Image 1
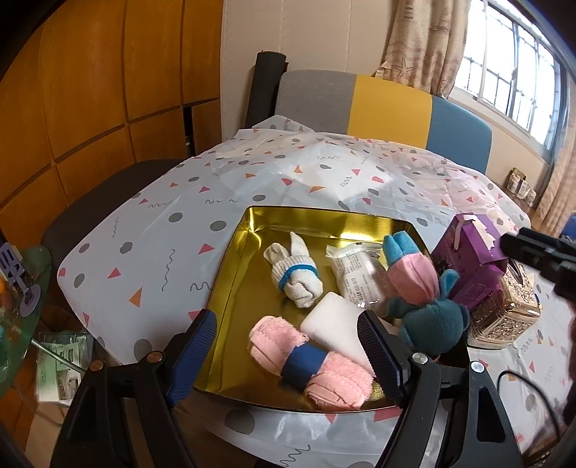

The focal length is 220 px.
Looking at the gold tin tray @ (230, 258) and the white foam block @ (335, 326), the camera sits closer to the white foam block.
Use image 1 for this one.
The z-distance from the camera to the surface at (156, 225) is 383 millimeters.
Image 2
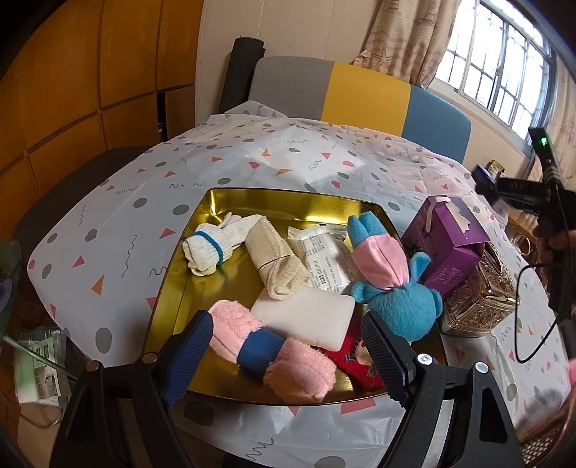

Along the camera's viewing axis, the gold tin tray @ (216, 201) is 329 millimeters out.
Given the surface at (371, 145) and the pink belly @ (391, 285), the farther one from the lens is the surface at (371, 145).
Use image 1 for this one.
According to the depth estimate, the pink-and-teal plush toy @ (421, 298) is 200 millimeters from the camera.
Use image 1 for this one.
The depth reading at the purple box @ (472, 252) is 192 millimeters.
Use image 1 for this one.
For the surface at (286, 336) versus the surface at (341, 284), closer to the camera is the surface at (286, 336).
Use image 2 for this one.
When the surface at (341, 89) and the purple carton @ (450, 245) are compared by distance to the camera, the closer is the purple carton @ (450, 245).
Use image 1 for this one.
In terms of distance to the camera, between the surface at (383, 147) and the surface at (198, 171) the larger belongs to the surface at (383, 147).
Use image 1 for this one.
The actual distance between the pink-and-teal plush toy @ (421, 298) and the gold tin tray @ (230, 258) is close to 229 millimeters.
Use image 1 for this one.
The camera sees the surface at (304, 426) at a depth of 163 millimeters.
